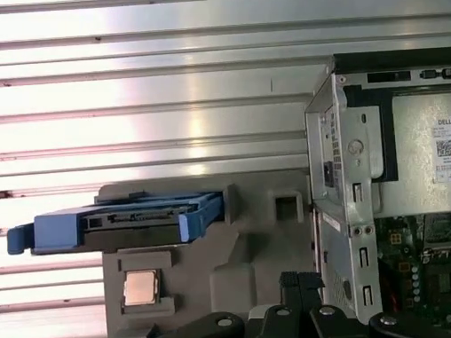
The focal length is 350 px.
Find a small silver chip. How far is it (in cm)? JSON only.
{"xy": [140, 286], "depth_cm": 35.4}
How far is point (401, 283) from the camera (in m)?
0.356
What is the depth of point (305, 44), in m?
0.387
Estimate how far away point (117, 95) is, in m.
0.380
